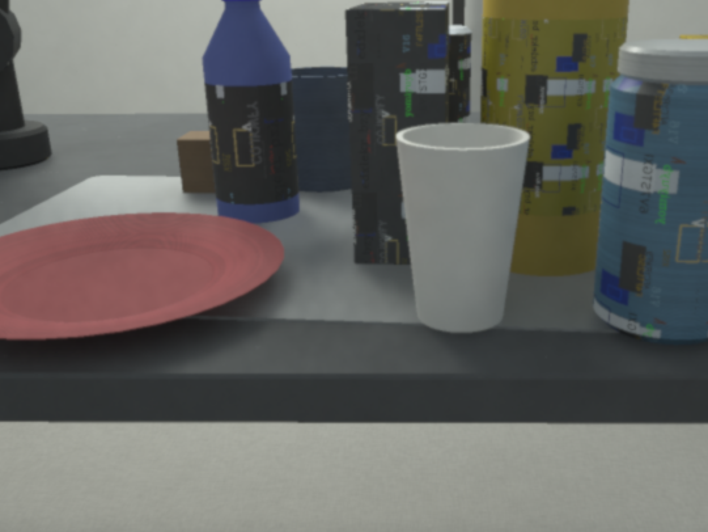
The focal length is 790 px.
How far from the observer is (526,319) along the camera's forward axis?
436 mm

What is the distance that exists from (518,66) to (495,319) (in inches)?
5.90

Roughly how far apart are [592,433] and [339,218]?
1.017m

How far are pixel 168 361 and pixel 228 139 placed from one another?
0.780 ft

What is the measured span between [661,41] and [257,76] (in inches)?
11.60

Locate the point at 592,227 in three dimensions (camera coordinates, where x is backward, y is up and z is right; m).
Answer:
(-0.488, 0.024, 0.150)

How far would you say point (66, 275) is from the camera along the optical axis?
0.514 meters

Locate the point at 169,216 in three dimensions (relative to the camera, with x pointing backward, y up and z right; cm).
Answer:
(-59.1, 3.6, -13.4)

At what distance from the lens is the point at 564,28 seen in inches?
17.37

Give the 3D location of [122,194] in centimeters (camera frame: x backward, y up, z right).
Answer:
(-71.2, 6.2, -20.2)

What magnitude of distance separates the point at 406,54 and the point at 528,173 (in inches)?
4.03

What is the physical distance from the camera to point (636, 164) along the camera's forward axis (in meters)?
0.375

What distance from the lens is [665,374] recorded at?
0.374 meters

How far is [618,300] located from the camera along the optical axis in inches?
15.86

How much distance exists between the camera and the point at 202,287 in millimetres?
487

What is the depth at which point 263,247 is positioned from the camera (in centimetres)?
52.3

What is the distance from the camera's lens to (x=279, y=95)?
59.6 cm
